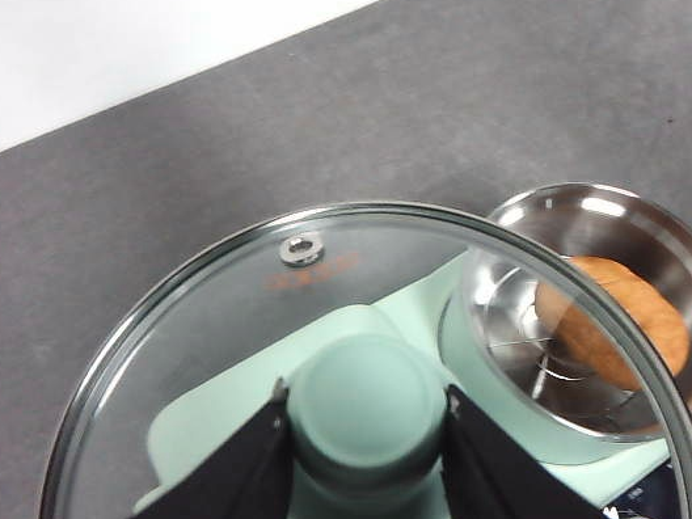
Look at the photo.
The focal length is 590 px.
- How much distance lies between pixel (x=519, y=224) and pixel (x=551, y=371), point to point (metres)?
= 0.093
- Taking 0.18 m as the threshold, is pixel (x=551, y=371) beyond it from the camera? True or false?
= true
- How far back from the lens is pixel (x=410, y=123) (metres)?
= 0.568
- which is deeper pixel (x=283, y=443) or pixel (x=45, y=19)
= pixel (x=45, y=19)
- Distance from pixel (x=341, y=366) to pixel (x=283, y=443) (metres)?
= 0.017
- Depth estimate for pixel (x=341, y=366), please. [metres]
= 0.112
